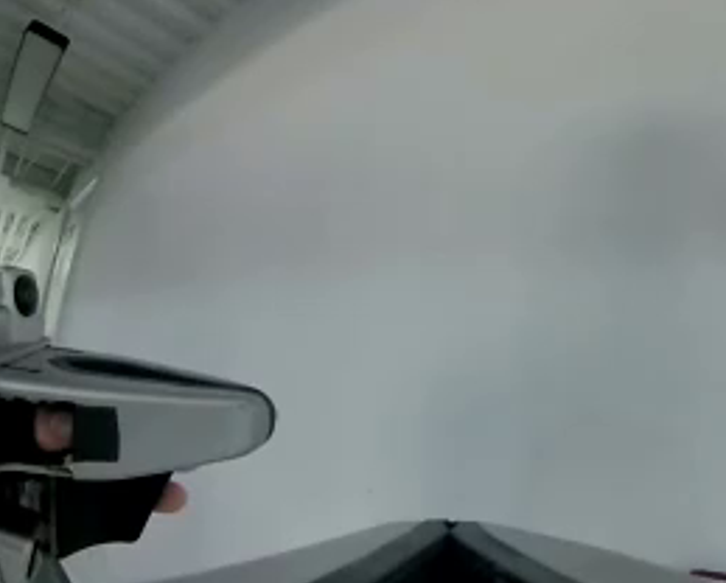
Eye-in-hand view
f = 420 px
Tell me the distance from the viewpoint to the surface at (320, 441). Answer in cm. 63.8 cm
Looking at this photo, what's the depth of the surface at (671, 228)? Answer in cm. 36.4 cm
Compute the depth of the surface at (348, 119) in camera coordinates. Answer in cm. 78.4 cm
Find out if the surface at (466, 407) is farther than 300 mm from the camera yep
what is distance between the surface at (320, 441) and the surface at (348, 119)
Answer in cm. 57.4 cm
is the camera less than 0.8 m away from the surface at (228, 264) nope
